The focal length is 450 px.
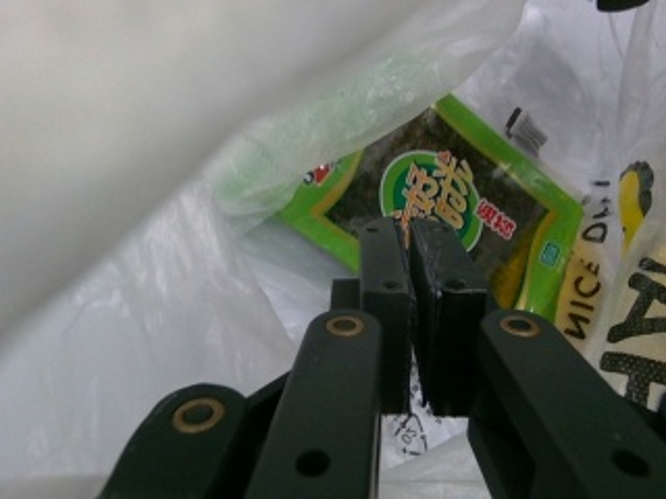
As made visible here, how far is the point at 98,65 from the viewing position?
0.617 feet

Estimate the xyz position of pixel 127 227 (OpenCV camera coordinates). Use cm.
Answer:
(-7.5, -0.8, 17.1)

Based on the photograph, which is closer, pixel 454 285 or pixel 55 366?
pixel 454 285

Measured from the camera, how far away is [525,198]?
0.214 metres

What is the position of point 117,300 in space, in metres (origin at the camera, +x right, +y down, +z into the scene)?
(-0.075, 0.018, 0.162)

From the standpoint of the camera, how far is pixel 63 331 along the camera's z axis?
155 millimetres

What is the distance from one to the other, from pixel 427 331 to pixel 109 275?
12.7 cm

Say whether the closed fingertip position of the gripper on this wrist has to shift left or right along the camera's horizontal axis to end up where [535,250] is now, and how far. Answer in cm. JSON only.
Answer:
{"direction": "right", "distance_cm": 7.9}

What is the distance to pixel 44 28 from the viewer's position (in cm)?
18.7

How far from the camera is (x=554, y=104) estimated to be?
0.261 m

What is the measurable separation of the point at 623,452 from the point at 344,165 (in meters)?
0.155

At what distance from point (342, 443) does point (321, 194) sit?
5.36 inches

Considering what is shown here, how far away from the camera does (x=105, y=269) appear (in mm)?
164

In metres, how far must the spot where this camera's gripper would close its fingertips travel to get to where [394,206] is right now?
0.083

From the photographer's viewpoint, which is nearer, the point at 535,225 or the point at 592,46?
the point at 535,225

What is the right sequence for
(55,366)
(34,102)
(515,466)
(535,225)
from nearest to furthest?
1. (515,466)
2. (55,366)
3. (34,102)
4. (535,225)

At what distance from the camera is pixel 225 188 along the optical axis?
18.4 cm

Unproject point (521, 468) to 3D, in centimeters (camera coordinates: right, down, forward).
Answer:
(2.6, 3.0, 6.0)

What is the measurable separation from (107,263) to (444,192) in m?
0.139

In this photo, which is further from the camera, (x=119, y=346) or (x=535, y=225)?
(x=535, y=225)

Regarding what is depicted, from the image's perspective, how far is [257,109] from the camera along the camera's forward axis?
203 millimetres

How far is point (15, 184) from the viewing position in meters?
0.165

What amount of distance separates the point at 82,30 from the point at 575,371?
8.59 inches

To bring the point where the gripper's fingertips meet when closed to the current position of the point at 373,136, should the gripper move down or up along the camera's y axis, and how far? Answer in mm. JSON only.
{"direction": "up", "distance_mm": 51}

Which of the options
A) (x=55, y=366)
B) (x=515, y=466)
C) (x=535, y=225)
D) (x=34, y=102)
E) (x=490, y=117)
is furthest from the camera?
(x=490, y=117)

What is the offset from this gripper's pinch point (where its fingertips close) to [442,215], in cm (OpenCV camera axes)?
(3.2, -1.7, 8.7)

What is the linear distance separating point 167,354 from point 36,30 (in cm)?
14.0
